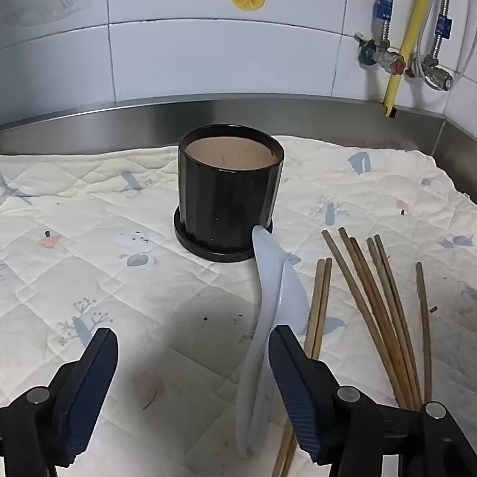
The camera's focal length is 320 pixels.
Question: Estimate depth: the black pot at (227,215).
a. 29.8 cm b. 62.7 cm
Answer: a.

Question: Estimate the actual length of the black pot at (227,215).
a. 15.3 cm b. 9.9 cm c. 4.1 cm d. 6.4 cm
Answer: a.

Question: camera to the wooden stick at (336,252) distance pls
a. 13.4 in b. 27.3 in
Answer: a.

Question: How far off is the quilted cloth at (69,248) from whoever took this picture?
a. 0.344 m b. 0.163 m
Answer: a.

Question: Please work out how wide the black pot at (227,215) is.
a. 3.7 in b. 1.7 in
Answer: a.

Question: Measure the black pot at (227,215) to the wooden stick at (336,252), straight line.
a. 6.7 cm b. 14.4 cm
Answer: b.

